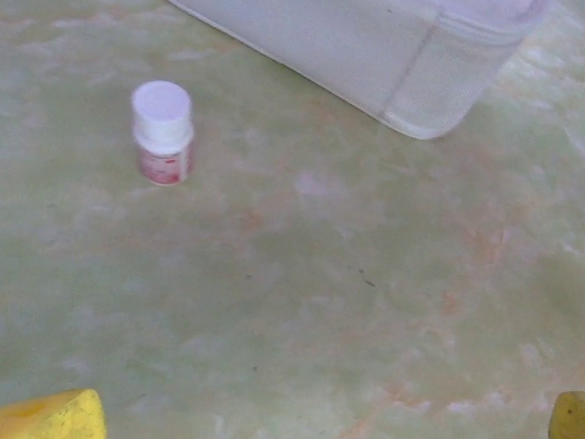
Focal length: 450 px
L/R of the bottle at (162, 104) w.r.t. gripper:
Left
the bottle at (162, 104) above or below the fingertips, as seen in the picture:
Above
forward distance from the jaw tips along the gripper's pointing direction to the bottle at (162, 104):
0.140 m
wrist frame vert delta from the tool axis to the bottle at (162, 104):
Up: 0.029 m
